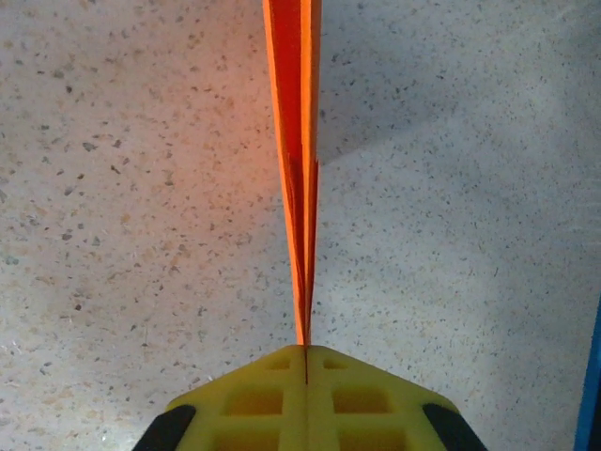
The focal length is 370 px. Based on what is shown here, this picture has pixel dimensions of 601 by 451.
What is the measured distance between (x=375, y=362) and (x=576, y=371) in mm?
285

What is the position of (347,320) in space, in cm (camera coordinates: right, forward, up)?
(2.6, 20.9, -5.2)

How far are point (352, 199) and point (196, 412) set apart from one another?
15.9cm

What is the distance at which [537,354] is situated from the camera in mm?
327

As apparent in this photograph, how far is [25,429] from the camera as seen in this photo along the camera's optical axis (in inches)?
5.21

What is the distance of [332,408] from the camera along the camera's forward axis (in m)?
0.063

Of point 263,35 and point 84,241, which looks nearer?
point 84,241

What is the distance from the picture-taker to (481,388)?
11.14 inches

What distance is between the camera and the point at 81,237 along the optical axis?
13.9cm

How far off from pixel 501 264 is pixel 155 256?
0.259 metres

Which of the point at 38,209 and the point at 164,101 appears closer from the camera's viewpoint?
the point at 38,209

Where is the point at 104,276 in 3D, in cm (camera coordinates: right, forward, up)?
(-7.7, 14.3, -1.9)

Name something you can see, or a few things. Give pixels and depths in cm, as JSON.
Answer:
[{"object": "slim pointed orange paper plane", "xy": [299, 141], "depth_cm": 9.4}]

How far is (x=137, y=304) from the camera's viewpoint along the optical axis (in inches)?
5.92

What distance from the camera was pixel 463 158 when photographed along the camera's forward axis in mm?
258

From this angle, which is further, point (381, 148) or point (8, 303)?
point (381, 148)

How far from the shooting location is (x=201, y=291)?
0.538ft

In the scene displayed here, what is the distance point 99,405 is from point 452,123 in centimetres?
25.4
